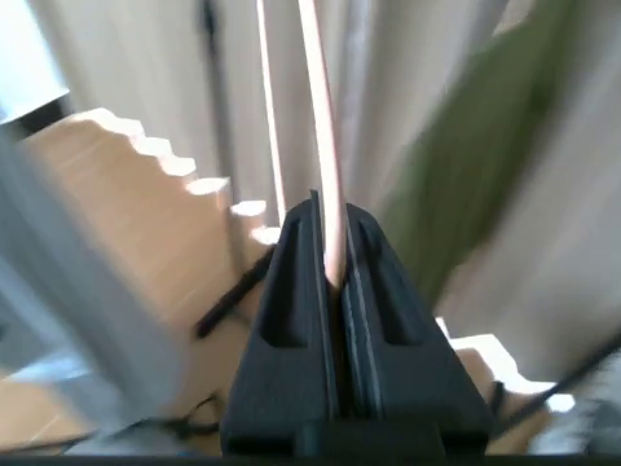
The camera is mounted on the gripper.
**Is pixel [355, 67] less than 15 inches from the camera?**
no

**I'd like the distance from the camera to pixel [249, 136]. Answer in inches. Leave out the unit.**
45.7

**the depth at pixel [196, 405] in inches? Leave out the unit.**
42.5

